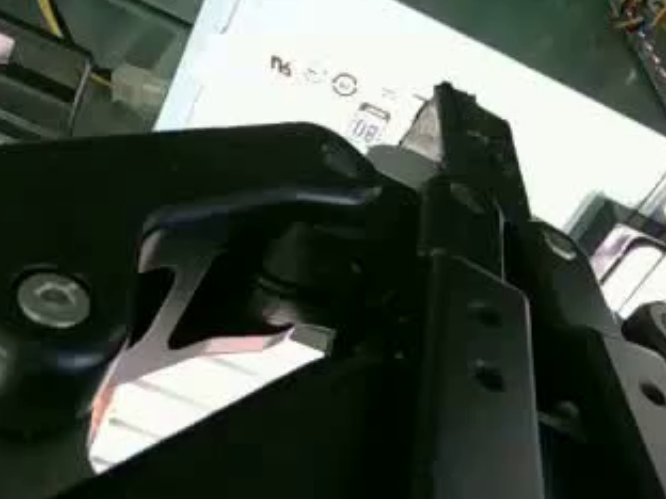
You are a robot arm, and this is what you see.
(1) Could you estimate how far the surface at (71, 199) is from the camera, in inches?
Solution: Approximately 3.6 in.
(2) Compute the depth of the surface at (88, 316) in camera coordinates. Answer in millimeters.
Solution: Approximately 78 mm.
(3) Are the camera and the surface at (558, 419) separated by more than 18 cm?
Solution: No.
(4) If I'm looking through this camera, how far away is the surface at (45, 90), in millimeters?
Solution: Approximately 232 mm.
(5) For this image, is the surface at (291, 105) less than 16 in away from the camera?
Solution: Yes.
